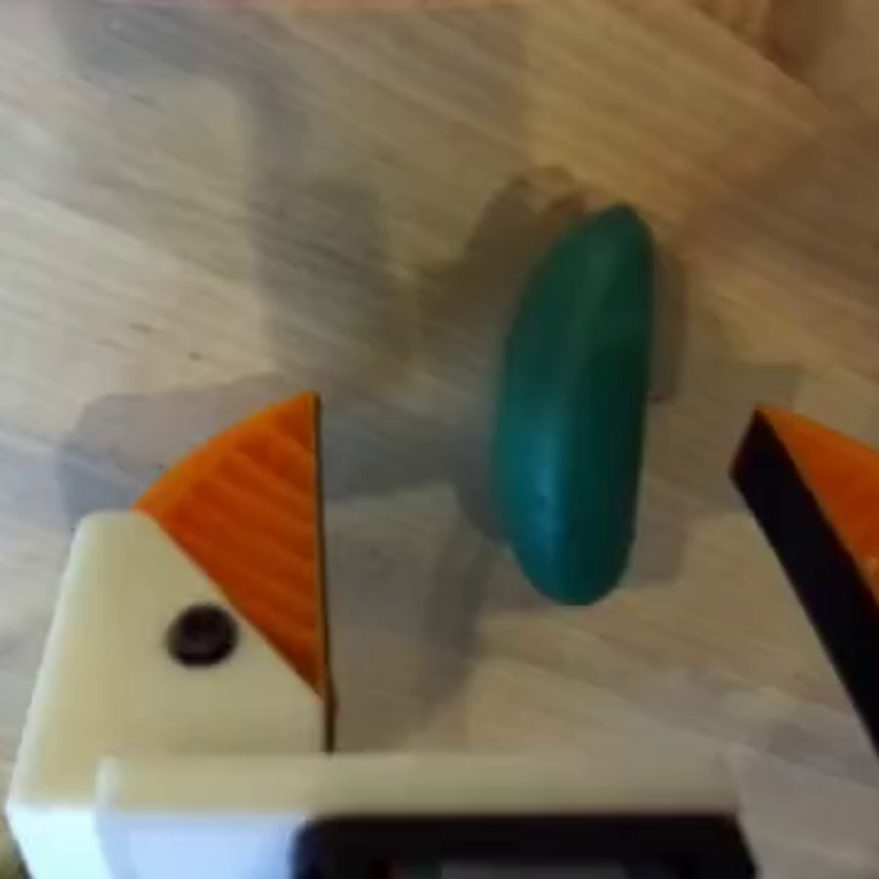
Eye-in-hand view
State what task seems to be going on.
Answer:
Picking up a green object
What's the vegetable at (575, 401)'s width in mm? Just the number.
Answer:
31
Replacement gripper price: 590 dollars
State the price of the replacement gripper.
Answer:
590 dollars
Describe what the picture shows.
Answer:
A gripper with orange-and-black fingers is open around a smooth, elongated teal-green object on a light wooden surface.
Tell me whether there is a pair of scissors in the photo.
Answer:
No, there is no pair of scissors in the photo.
